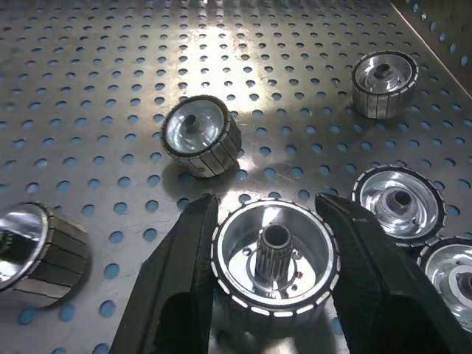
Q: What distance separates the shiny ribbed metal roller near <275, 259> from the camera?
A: 0.080 m
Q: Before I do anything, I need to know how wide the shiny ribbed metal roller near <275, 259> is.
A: 0.035 m
